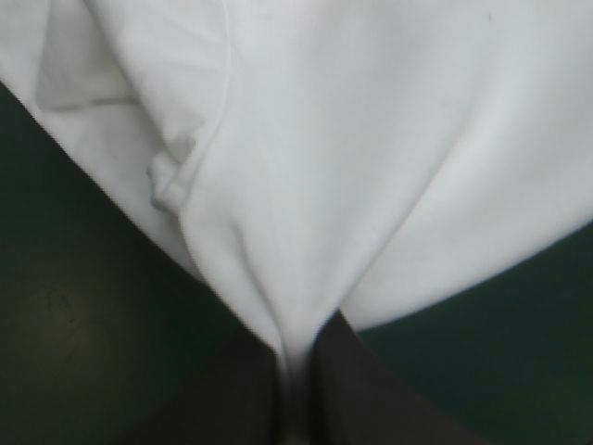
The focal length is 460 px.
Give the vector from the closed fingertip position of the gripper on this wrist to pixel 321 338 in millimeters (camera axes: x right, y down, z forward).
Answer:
(4, -4, -31)

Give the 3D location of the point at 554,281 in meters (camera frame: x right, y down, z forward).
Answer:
(0.152, 0.047, 0.269)

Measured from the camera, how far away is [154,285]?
246mm

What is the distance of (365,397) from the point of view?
7.0 centimetres

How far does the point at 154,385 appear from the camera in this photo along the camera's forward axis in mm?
247

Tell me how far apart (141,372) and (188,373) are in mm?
25

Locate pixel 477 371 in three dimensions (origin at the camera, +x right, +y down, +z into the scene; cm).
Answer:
(10.5, 9.8, 26.3)

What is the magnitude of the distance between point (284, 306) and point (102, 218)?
6.90 inches

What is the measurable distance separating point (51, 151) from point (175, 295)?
98 mm

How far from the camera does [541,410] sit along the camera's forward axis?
26.6cm

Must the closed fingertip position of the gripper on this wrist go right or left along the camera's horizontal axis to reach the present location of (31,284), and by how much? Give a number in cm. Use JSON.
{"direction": "left", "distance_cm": 13.7}

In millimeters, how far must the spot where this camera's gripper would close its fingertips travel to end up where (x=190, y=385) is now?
49

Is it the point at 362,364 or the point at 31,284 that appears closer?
the point at 362,364

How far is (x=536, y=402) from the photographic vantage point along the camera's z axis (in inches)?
10.48

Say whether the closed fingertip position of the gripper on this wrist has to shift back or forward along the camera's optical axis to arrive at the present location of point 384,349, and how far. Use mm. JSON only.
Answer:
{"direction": "forward", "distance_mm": 135}

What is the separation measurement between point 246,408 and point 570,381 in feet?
0.897

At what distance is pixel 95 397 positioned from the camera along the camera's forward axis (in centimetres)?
24.3

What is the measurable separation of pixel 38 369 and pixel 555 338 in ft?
0.938

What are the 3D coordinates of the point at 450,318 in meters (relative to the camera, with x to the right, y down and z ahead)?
(0.089, 0.067, 0.261)

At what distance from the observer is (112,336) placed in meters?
0.244

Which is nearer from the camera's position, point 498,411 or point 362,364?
point 362,364

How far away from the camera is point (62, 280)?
241 millimetres

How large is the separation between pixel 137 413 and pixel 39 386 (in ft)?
0.171

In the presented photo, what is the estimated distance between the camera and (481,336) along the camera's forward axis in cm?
26.3

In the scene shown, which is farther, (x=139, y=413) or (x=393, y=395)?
(x=139, y=413)
